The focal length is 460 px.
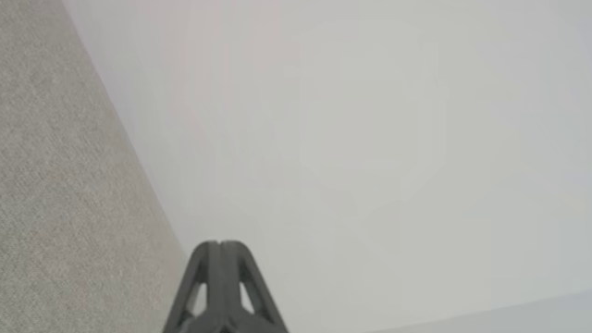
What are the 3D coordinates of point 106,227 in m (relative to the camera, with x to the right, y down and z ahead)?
(-0.137, 0.044, 0.312)

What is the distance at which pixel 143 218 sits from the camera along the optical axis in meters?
0.387

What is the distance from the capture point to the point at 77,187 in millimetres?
288

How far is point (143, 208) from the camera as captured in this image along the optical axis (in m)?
0.394

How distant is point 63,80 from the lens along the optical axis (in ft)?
1.027

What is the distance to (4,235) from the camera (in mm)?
208

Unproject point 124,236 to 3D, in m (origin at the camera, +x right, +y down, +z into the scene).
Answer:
(-0.132, 0.054, 0.335)

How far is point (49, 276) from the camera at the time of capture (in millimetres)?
232

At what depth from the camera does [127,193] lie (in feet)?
1.203

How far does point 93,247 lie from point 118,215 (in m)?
0.055

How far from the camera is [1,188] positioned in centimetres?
21.5

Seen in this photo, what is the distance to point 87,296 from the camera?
0.860 ft

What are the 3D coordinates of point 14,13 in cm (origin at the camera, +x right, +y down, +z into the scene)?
(-18.4, -10.2, 27.6)
